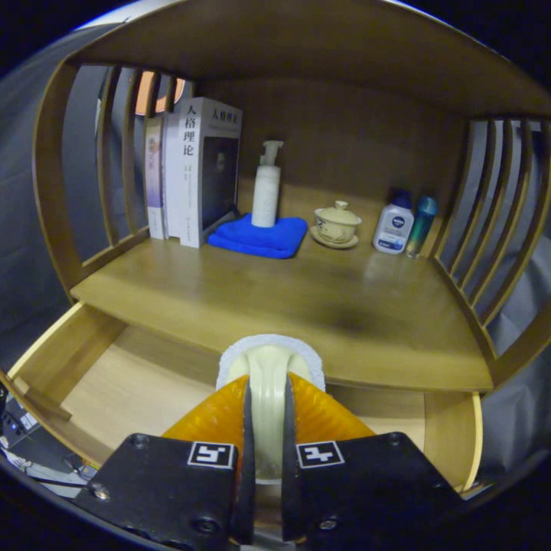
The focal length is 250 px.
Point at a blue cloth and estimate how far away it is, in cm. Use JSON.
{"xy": [273, 242], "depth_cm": 36.9}
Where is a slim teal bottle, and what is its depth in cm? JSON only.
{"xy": [426, 211], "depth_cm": 37.0}
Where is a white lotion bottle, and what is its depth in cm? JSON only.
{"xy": [266, 178], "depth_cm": 39.6}
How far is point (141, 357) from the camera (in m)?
0.30
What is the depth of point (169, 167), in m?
0.30
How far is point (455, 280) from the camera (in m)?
0.32
